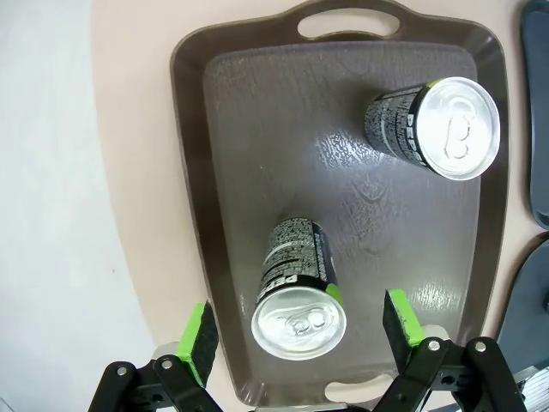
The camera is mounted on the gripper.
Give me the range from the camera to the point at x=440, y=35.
21 cm.
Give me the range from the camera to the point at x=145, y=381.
10 cm.
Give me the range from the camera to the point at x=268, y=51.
23 cm.
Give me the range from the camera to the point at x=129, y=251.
29 cm.
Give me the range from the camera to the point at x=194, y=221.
25 cm.
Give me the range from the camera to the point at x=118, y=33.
23 cm.
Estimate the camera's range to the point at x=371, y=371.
32 cm.
